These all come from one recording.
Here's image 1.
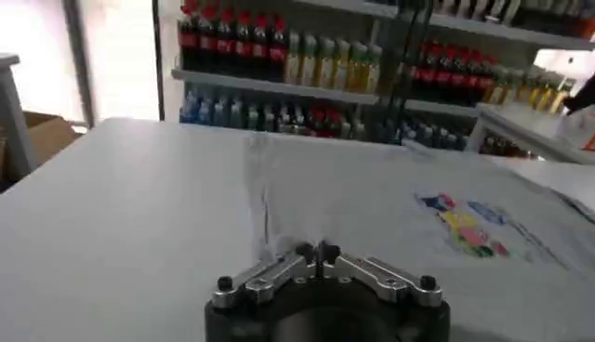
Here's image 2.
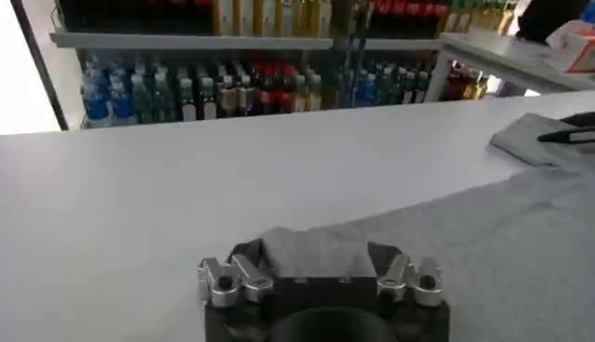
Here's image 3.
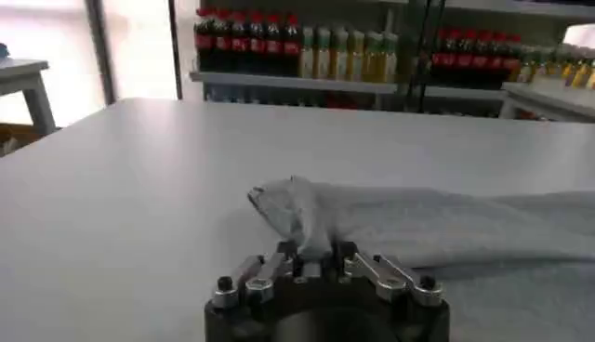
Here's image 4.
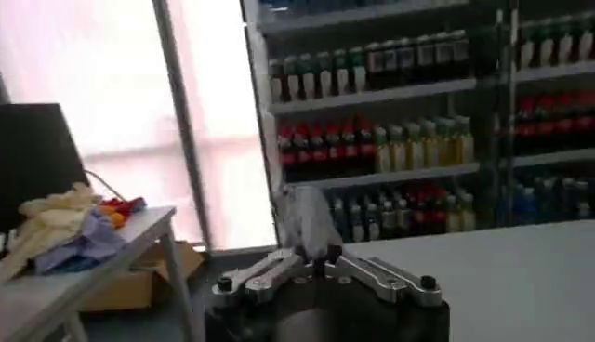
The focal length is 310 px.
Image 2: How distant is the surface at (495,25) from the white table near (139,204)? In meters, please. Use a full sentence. The straight-line distance between the white table near (139,204) and the surface at (495,25) is 1.73 meters.
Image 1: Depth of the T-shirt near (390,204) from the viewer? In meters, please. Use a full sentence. In camera coordinates, the T-shirt near (390,204) has a depth of 0.45 meters.
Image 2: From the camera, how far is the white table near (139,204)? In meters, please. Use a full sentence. The camera sees the white table near (139,204) at a depth of 0.25 meters.
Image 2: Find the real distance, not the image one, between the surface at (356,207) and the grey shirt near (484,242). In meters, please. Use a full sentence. The straight-line distance between the surface at (356,207) and the grey shirt near (484,242) is 0.11 meters.
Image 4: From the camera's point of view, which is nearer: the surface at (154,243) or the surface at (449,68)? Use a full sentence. When the surface at (154,243) and the surface at (449,68) are compared by distance to the camera, the closer is the surface at (449,68).
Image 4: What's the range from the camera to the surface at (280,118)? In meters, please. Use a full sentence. The estimated depth of the surface at (280,118) from the camera is 1.68 meters.
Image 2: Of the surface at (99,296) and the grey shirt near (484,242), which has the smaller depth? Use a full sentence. Out of the surface at (99,296) and the grey shirt near (484,242), closest to the camera is the surface at (99,296).
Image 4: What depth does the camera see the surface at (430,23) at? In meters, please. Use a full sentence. Relative to the camera, the surface at (430,23) sits at a depth of 1.43 meters.
